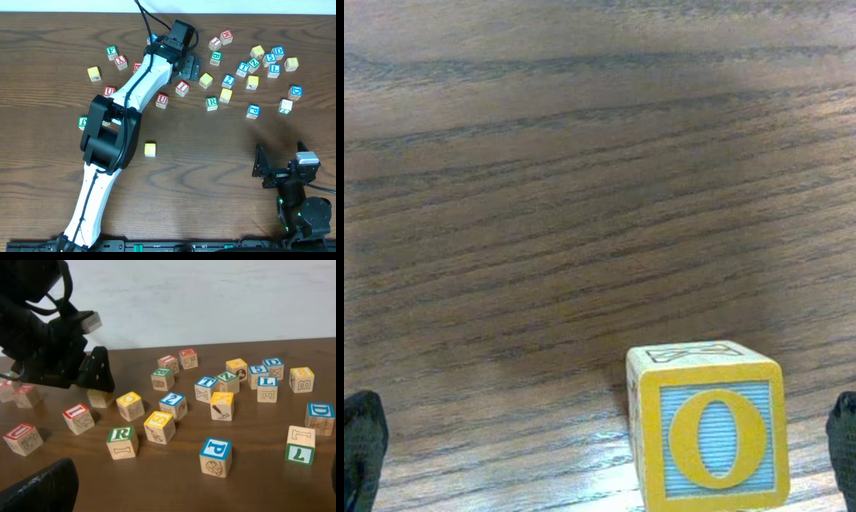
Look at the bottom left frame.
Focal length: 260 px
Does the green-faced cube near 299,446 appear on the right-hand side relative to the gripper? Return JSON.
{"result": true}
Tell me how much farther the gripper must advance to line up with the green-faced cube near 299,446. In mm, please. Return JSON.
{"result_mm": 160}
